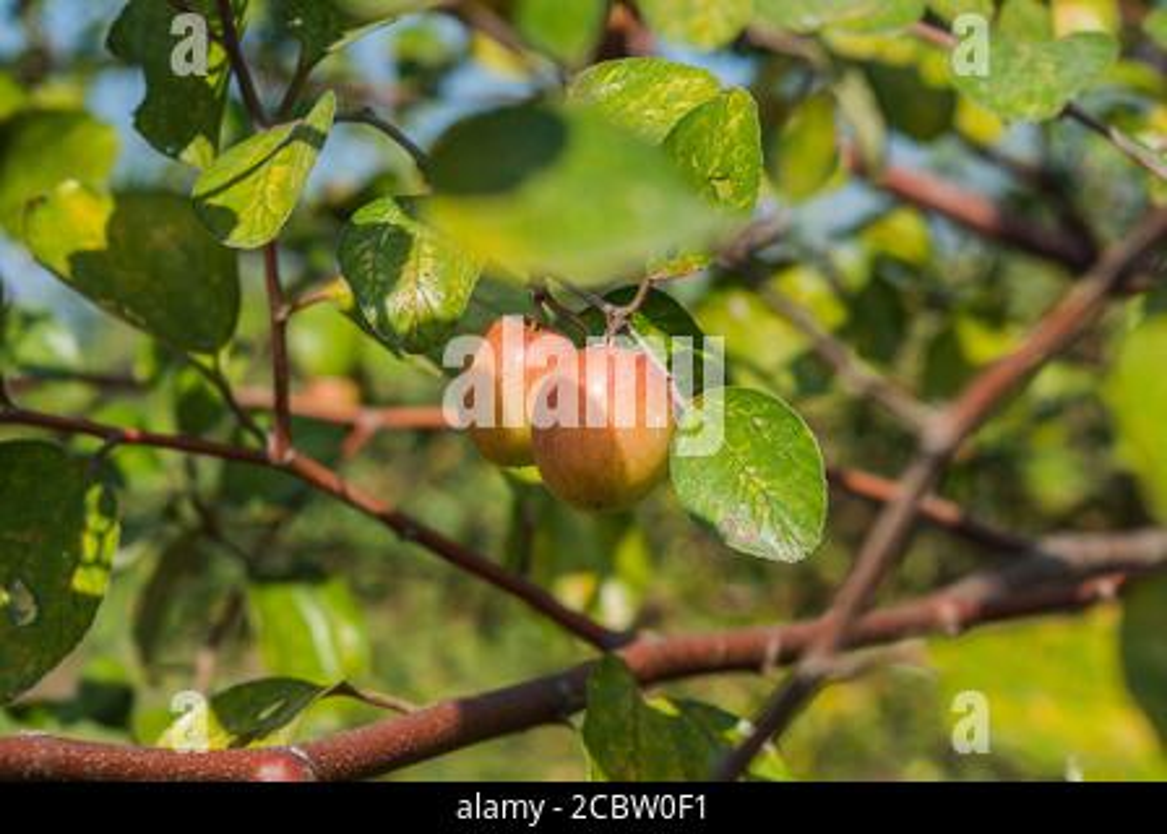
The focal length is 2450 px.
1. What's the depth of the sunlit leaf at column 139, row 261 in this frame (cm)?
about 64.4 cm
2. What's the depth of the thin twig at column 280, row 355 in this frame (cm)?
about 58.7 cm
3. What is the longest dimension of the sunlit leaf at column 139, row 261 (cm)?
about 6.1 cm
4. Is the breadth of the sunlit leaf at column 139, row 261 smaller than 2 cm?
no
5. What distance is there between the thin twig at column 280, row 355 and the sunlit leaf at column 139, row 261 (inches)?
about 3.0 in
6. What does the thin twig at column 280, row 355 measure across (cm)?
about 0.4 cm
